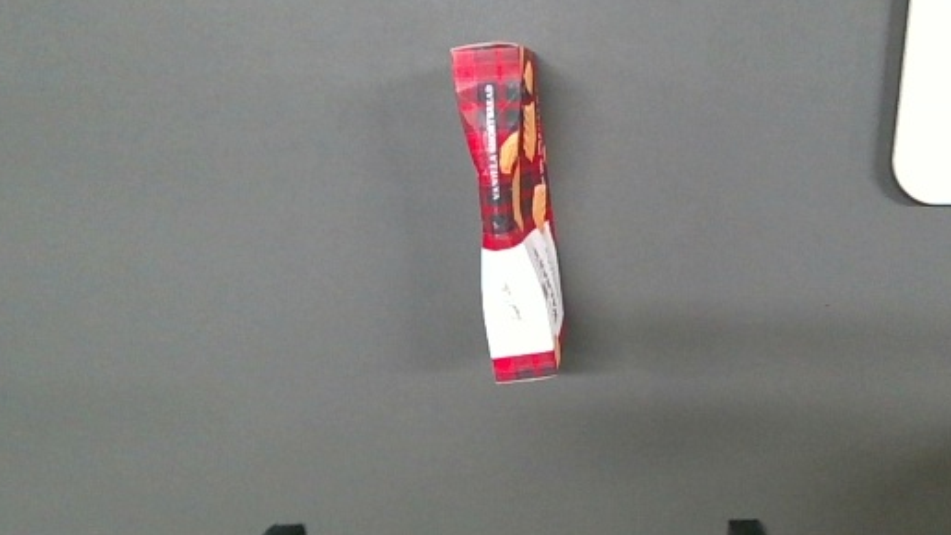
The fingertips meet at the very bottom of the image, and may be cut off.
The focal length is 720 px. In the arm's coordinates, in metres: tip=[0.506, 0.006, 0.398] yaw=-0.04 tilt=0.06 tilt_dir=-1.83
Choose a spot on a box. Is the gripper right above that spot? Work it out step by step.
Box: pixel (520, 242)
Spot straight below the gripper: (551, 260)
Error right in the image ≈ -0.018 m
Error up in the image ≈ 0.020 m
Image right, in the arm's axes = (cos(yaw), sin(yaw)) = (cos(-0.04), sin(-0.04)) = (0.999, -0.040)
Image up, in the arm's axes = (-sin(yaw), cos(yaw)) = (0.040, 0.999)
Move = error right × image right + error up × image up = -0.018 × (0.999, -0.040) + 0.020 × (0.040, 0.999) = (-0.017, 0.021) m
Target = tip + move = (0.506, 0.006) + (-0.017, 0.021) = (0.489, 0.027) m
Length of the move = √((-0.017)² + 0.021²) = 0.027 m
Lined up (within 0.02 m)? 0.027 ≥ 0.02, so no
